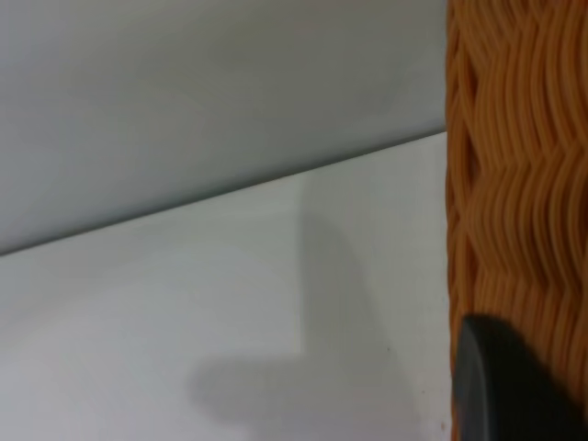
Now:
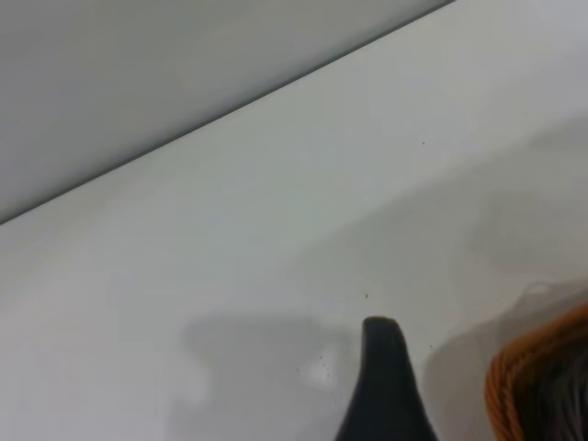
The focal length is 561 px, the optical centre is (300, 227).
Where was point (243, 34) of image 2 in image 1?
[339, 79]
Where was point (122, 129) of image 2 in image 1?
[179, 161]
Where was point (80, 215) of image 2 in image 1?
[109, 249]
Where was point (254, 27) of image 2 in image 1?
[353, 72]
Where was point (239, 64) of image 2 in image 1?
[325, 112]
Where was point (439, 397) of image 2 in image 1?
out of view
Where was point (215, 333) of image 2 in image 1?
[235, 426]
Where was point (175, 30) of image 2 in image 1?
[263, 59]
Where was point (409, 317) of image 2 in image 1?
out of view
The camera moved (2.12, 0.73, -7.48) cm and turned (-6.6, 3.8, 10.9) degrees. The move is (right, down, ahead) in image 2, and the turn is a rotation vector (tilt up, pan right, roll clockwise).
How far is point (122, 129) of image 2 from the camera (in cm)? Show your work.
In image 1: (179, 161)
Lens distortion: small
Corrected for the turn = (179, 161) rotated by (6.6, -3.8, -10.9) degrees = (120, 122)
Shift in y = 122 - 129 = -7 px, too small to triangulate
Depth by eye ≈ 45.6 cm
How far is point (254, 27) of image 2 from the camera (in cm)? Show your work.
In image 1: (353, 72)
Lens distortion: small
Corrected for the turn = (353, 72) rotated by (6.6, -3.8, -10.9) degrees = (280, -3)
Shift in y = -3 - 27 = -30 px
Pixels from centre = -3 - 227 = -230 px
Depth = (focal length * move down - pixels from centre * move ahead) / shift = (561 * 0.73 - (-230) * (-7.48)) / (-30) = (409.53 - 1720.4) / (-30) = -1310.87 / (-30) = 43.7 cm
